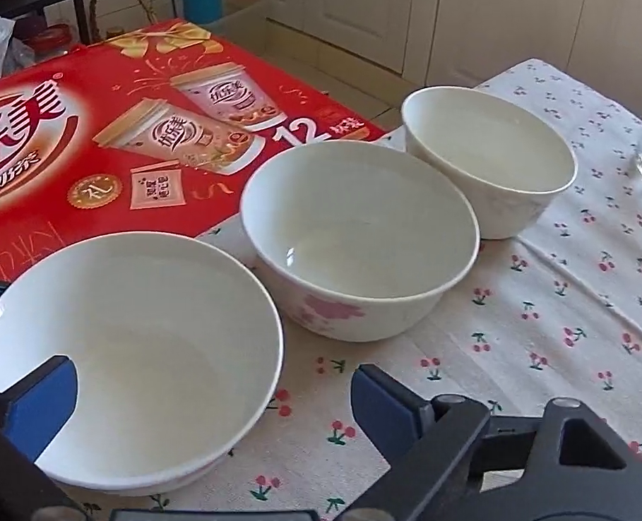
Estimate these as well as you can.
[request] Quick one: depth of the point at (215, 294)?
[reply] 18.7 centimeters
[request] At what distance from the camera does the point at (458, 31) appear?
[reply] 124.0 centimeters
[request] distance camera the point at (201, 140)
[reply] 39.9 centimeters
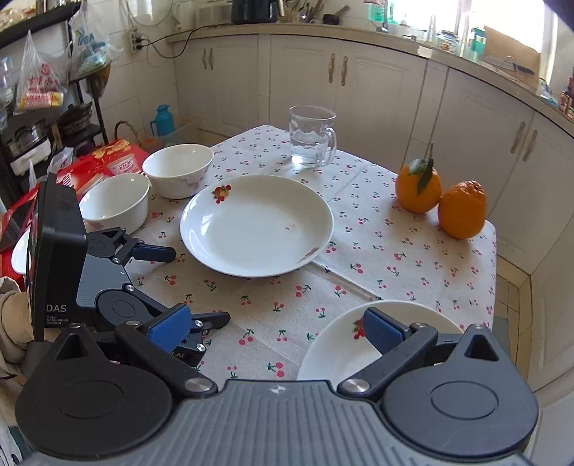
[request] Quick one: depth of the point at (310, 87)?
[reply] 109.1 centimeters
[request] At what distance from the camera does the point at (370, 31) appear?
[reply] 73.6 centimeters
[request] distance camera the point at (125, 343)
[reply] 7.4 centimeters
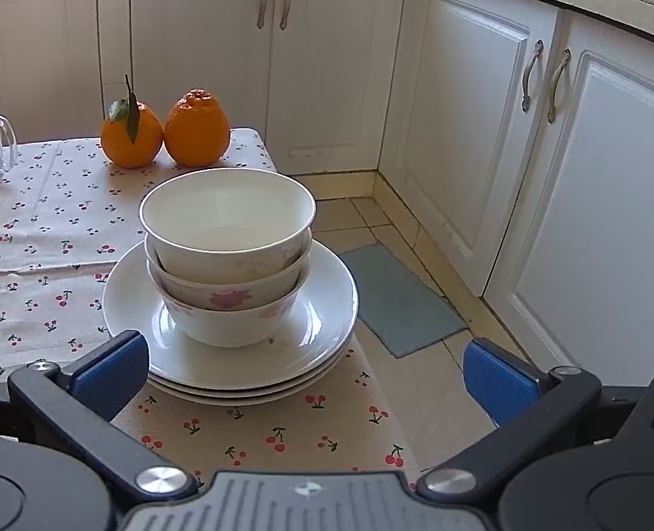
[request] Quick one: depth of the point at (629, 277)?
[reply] 70.0 centimeters
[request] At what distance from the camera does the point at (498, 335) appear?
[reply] 107.0 centimeters
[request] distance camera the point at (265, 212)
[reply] 33.0 centimeters
